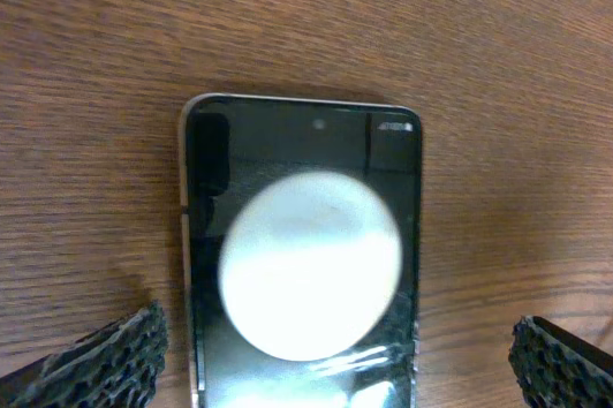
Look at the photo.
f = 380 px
Query: Tell me the end-effector-frame translation to the phone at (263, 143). Answer in inches. Number only. Count left and down and forward as positive.
Result: [+0.9, -1.7, +1.0]
